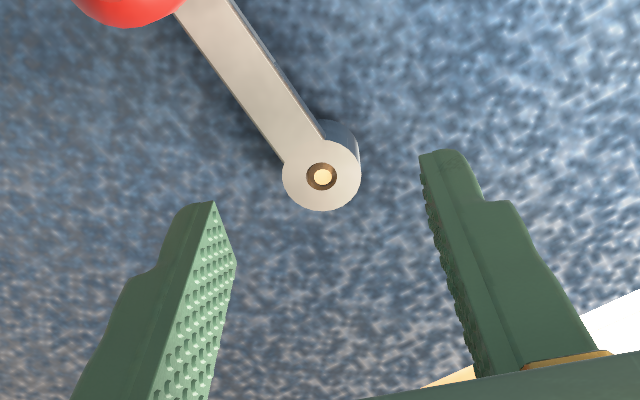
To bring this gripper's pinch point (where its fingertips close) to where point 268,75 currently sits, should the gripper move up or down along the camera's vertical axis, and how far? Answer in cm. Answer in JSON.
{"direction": "up", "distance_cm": 3.5}

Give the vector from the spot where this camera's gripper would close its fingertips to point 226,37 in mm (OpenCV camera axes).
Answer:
(-24, -43, -3)

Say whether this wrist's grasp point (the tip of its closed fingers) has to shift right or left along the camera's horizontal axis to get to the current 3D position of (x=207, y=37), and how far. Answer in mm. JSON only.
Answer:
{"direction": "left", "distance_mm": 29}

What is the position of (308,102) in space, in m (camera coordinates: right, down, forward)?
(-0.003, -0.028, 0.173)

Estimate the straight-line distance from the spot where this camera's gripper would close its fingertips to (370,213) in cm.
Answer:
4.4

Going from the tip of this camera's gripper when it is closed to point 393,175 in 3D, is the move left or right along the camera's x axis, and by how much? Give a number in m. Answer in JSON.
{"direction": "right", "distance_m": 0.022}

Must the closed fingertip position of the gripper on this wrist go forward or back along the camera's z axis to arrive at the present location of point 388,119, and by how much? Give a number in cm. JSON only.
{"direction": "forward", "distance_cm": 2.4}

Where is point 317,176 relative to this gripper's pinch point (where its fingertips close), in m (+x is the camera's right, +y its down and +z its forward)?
(-0.002, -0.009, 0.015)

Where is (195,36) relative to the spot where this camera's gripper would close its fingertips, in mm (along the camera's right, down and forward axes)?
(-32, -43, -3)

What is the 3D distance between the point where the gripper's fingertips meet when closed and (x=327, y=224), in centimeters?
4.3

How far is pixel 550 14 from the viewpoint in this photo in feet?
0.531

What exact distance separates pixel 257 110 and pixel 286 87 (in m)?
0.010

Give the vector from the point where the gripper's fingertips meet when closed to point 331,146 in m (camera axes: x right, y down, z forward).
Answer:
(0.002, -0.017, 0.010)

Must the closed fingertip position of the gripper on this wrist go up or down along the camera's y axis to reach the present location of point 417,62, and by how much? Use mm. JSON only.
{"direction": "up", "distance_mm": 41}

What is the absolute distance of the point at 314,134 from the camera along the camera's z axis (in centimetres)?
16.1

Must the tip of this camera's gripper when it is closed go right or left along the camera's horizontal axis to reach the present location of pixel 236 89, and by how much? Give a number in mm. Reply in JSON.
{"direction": "left", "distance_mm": 22}

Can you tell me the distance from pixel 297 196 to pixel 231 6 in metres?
0.054

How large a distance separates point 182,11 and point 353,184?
63 mm

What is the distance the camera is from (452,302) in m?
0.214

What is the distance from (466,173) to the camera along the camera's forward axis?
0.428ft
